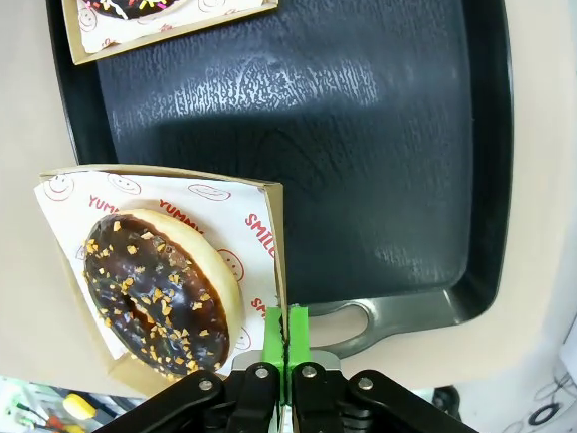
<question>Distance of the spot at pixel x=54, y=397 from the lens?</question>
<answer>60.2 cm</answer>
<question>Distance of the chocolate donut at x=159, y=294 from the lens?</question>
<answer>13.8 cm</answer>
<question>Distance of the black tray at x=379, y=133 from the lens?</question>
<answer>22.6 cm</answer>
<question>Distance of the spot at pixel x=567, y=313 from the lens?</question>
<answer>136.4 cm</answer>
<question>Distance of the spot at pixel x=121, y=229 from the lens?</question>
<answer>13.7 cm</answer>
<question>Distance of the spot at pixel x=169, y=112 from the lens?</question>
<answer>22.8 cm</answer>
